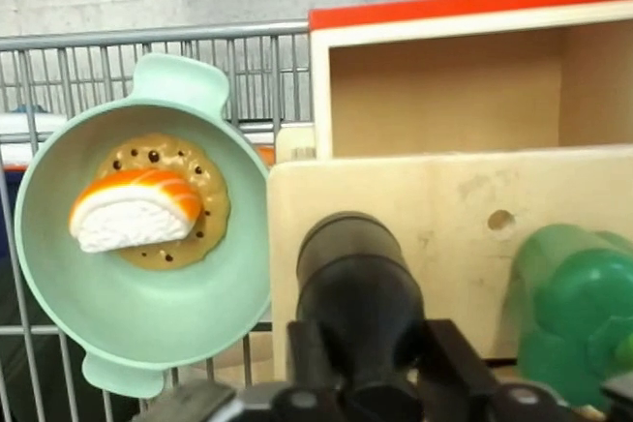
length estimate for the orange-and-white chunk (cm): 5.7
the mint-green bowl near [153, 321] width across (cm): 11.8
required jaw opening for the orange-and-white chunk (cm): 3.2
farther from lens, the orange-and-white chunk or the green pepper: orange-and-white chunk
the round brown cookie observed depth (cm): 32.6
